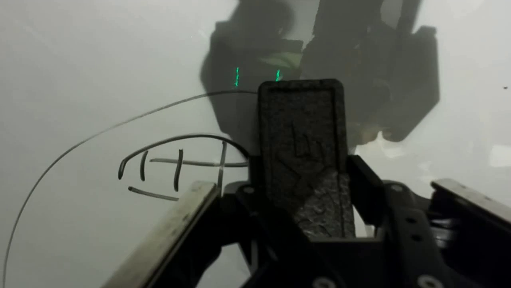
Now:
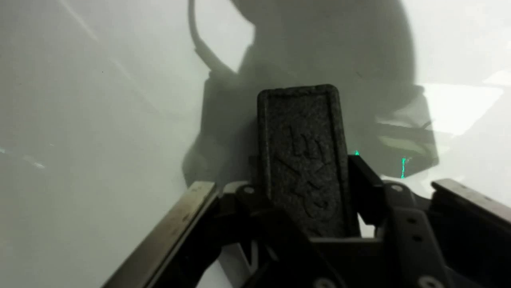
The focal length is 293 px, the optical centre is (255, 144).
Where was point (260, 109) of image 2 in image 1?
moved
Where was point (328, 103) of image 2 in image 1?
moved
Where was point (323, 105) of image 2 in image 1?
moved
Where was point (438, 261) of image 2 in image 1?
on the gripper
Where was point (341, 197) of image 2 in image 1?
moved
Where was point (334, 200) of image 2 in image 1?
moved
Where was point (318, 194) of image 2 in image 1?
moved
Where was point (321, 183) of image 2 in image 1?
moved
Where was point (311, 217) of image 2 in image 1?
moved
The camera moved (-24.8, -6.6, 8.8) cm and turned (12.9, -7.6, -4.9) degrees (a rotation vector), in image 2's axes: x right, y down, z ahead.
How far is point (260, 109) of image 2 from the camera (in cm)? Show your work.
Match in image 1: it moved, so can't triangulate
Depth by eye ~ 16.9 cm
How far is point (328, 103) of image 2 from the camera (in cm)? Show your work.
Match in image 1: it moved, so can't triangulate
Depth by eye ~ 17.1 cm
